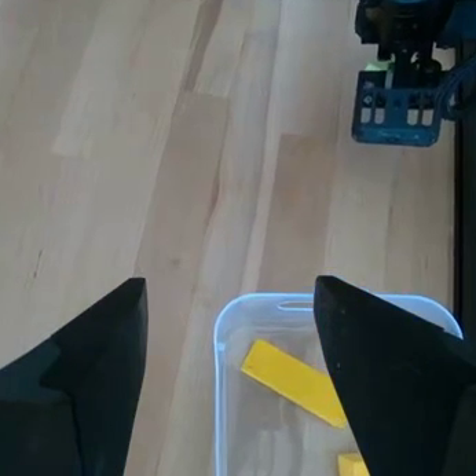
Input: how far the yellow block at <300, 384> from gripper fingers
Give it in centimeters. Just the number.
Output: 22.0
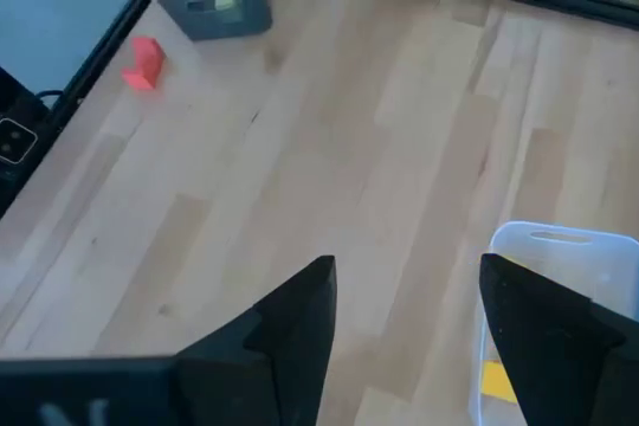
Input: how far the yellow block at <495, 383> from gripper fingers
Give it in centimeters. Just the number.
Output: 31.2
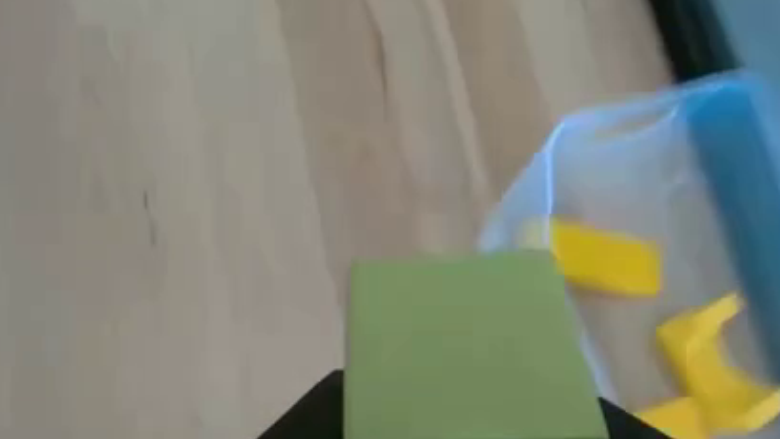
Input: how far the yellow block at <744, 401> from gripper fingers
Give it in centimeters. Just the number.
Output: 25.0
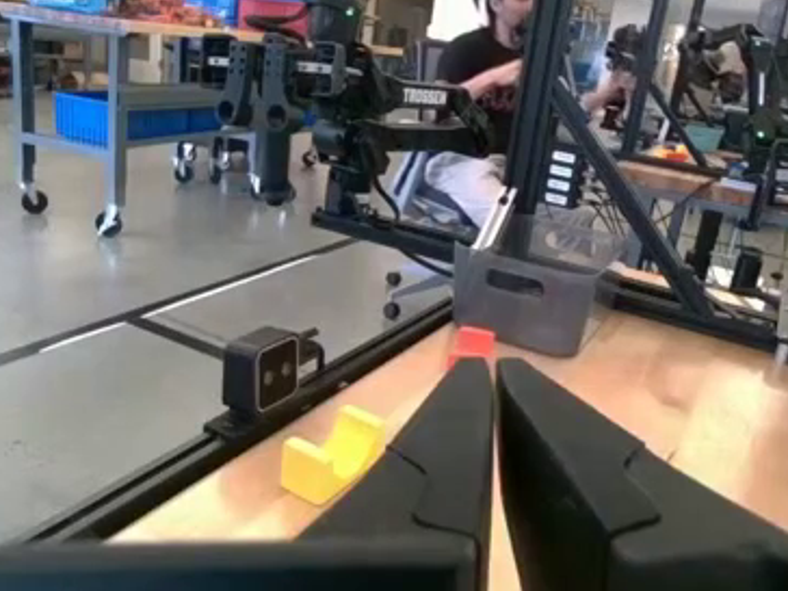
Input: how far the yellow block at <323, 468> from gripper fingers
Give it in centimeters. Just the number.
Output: 30.7
